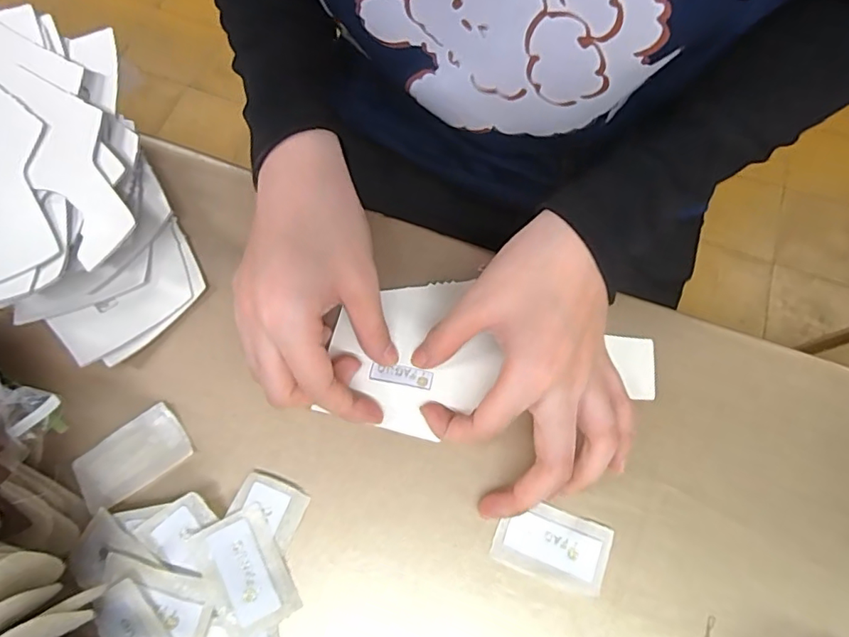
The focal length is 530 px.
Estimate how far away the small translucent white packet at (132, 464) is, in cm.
28.1
